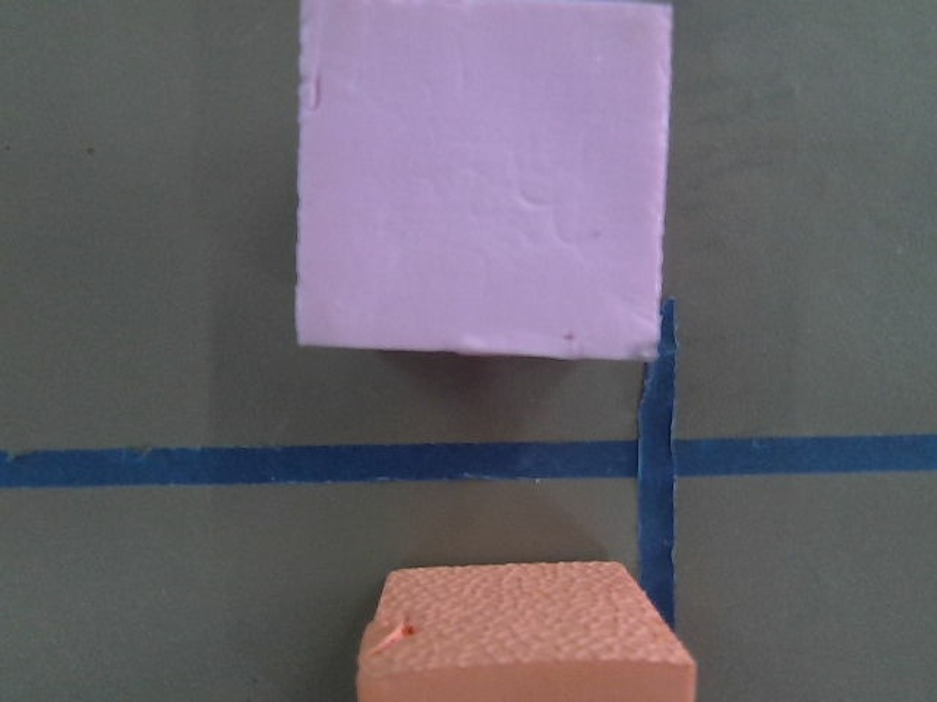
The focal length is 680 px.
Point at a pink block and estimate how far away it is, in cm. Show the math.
Position in the image: (483, 138)
Opposite edges: (299, 173), (664, 181)
Size in pixels = √((664 − 299)² + (181 − 173)²) = 365 px
True size ≈ 6.0 cm
Distance = focal length × true size ÷ size in pixels = 680 × 6.0 ÷ 365 = 11.2 cm
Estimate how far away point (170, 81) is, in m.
0.169
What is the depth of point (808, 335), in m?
0.174
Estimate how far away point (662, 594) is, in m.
0.177
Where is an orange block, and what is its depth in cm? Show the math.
Position in the image: (532, 632)
Opposite edges: (366, 631), (669, 631)
Size in pixels = 669 − 366 = 303 px
True size ≈ 5.8 cm
Distance = focal length × true size ÷ size in pixels = 680 × 5.8 ÷ 303 = 13.0 cm
